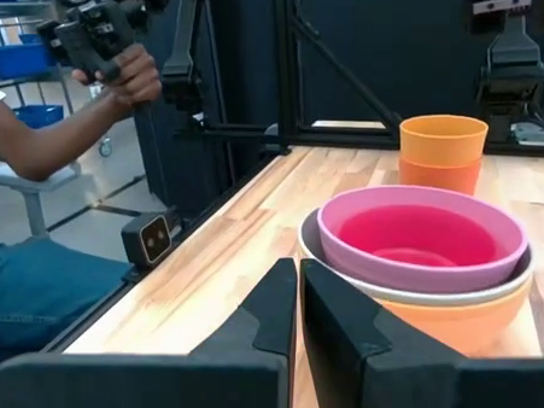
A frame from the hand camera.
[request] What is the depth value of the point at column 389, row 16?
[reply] about 121.3 centimetres
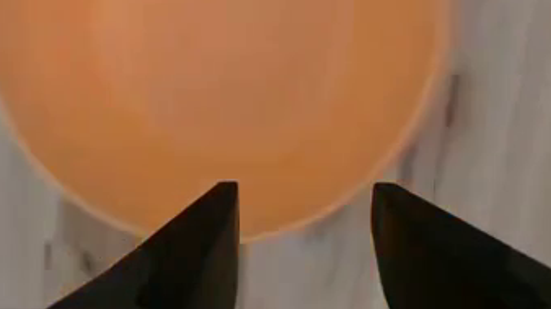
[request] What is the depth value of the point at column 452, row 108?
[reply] about 24.5 centimetres
